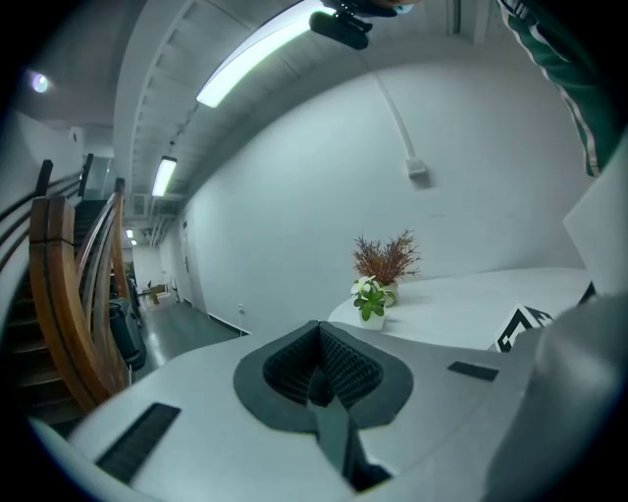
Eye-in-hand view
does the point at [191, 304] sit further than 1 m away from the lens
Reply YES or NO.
YES
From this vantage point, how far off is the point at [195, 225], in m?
That's 2.088 m.
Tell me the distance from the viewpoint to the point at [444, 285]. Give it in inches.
The camera is 20.6 in from the point at [444, 285].
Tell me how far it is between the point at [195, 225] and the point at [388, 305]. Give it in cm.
About 286.3 cm apart.
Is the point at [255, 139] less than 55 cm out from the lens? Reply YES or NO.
NO
